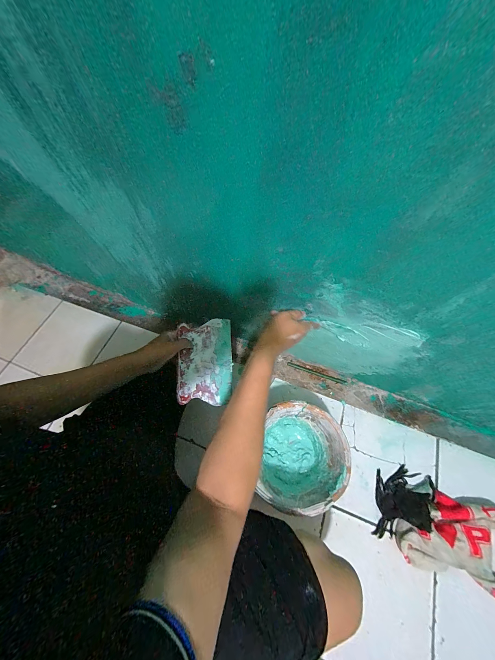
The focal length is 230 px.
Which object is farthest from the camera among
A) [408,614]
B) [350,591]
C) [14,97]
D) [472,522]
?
[472,522]

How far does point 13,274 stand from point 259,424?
1399mm

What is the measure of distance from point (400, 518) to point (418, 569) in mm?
106

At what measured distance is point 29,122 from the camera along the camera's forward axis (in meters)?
0.311

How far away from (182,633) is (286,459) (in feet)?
1.859

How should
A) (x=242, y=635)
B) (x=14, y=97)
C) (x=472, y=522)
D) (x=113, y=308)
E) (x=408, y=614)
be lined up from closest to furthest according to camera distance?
(x=14, y=97) → (x=242, y=635) → (x=408, y=614) → (x=472, y=522) → (x=113, y=308)

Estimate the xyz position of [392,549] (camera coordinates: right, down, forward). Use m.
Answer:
(0.391, 0.593, 0.617)

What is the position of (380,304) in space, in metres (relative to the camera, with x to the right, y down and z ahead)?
(0.250, -0.048, 0.429)

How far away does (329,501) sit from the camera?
0.525 m

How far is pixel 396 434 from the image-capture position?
0.742 meters

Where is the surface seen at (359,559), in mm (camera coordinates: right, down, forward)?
(303, 618, 615)

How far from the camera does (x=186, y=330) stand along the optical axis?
532 mm

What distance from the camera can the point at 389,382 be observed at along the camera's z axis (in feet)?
2.416

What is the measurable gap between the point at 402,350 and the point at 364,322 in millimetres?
136

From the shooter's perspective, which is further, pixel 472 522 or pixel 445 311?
pixel 472 522

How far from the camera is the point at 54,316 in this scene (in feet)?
3.317

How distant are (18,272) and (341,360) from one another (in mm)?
1476

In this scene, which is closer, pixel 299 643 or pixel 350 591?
pixel 299 643

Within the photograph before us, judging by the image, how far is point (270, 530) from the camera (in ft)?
1.495

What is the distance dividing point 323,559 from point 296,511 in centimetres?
9.1

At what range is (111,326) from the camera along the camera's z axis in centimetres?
94.9

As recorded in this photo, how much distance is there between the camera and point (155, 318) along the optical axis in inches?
37.44
